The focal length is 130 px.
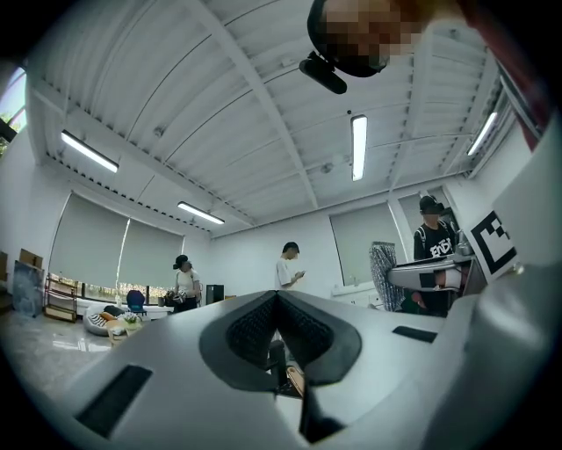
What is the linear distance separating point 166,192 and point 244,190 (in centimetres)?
170.7

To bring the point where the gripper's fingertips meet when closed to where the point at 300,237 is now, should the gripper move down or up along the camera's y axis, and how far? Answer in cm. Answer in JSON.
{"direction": "down", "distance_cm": 26.4}

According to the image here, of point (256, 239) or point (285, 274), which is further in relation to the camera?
point (256, 239)

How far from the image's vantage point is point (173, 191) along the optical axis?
89.97 inches

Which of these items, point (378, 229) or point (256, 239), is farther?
point (256, 239)

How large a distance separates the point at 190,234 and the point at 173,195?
1.777m

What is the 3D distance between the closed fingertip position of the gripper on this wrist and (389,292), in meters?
0.180

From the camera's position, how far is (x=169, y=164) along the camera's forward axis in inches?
65.89

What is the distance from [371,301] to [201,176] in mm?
3674

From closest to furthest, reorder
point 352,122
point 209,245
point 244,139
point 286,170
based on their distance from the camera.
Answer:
1. point 352,122
2. point 244,139
3. point 286,170
4. point 209,245

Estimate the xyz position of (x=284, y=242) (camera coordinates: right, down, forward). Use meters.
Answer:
(0.157, 0.444, 3.440)

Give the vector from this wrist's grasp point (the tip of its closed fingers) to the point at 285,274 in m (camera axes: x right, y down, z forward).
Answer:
(0.086, 0.548, 1.439)

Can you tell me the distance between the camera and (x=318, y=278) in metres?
2.834

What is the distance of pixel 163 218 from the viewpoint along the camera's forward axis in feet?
10.039

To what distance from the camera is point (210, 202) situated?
2510mm

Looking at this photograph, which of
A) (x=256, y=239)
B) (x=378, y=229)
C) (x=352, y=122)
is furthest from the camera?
(x=256, y=239)

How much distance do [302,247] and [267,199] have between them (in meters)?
1.444

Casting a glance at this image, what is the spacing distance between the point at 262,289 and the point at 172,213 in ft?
10.450

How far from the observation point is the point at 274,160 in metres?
1.964

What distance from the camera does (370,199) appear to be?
2.884 metres

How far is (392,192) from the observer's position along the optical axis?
2.667 metres

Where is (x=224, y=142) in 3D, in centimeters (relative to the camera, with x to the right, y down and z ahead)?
(-72.9, -112.2, 155.9)

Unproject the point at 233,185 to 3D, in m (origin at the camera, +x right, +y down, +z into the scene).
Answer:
(-0.866, -0.760, 2.425)

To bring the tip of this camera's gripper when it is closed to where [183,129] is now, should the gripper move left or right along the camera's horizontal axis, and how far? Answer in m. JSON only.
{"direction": "left", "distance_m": 1.209}

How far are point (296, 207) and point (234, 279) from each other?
2714mm

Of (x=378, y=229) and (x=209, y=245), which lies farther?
(x=209, y=245)

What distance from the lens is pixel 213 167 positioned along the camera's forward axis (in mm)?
1933
